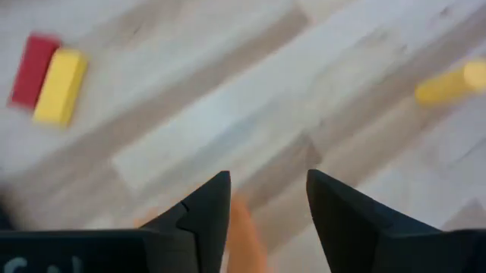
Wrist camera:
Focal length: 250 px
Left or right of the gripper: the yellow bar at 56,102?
Left
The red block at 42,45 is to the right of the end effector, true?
No
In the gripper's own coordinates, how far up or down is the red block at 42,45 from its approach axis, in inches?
Up 2.4 in
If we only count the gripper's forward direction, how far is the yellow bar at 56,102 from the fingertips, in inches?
5.5 in
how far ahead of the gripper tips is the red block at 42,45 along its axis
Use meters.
0.168 m
